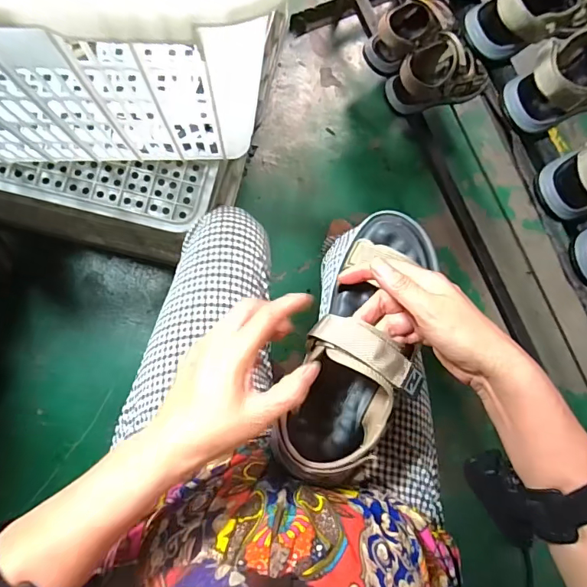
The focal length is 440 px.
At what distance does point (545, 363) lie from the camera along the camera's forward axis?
1.062 metres

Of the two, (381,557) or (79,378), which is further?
(79,378)

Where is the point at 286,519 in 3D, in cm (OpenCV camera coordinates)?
(-0.5, 18.4, 35.6)

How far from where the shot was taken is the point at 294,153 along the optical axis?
1.025 m

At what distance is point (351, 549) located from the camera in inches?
13.48

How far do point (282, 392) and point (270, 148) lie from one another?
0.828 m

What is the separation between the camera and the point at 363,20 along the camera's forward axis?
99.0 cm

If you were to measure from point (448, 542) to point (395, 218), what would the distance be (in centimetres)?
33.7

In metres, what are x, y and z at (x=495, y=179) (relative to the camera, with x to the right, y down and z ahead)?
(0.505, -0.284, 1.075)

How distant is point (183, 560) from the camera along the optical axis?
1.103 ft

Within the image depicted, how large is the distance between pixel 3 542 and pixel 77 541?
0.145ft

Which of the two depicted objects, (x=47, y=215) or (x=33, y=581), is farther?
(x=47, y=215)

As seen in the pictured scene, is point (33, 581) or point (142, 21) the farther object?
point (142, 21)

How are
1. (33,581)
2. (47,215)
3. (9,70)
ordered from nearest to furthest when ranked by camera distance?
(33,581)
(9,70)
(47,215)

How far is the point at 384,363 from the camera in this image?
354 millimetres

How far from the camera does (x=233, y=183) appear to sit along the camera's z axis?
98.4 centimetres

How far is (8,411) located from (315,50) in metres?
1.051

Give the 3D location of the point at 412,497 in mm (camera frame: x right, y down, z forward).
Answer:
(120, 205, 434)

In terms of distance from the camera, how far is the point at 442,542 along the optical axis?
42.7cm

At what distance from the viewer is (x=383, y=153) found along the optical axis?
104.1cm

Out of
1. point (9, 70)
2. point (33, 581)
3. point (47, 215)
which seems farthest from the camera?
point (47, 215)

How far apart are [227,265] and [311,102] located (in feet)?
2.300

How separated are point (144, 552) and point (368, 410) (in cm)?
22.5
